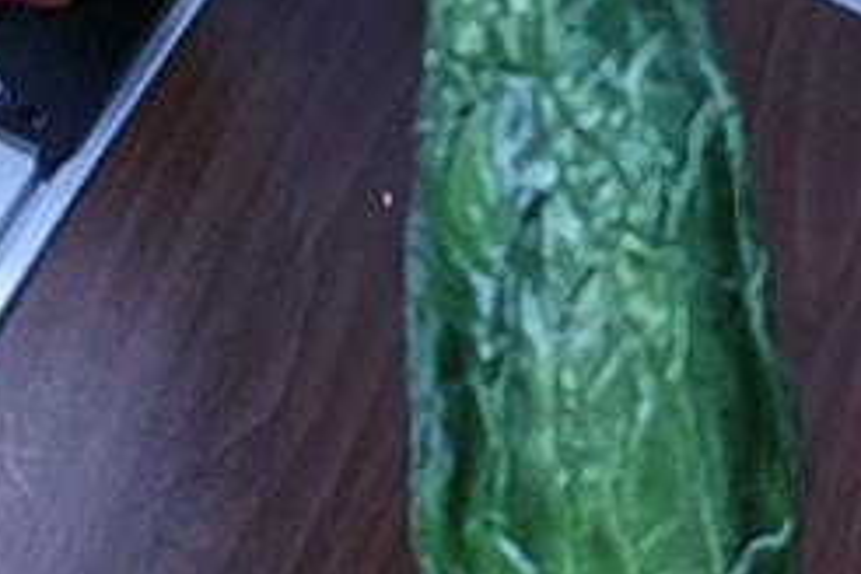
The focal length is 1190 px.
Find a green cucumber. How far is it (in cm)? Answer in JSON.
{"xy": [600, 386], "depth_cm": 6.6}
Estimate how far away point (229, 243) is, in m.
0.41
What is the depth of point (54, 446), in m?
0.35
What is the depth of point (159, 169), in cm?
41.3
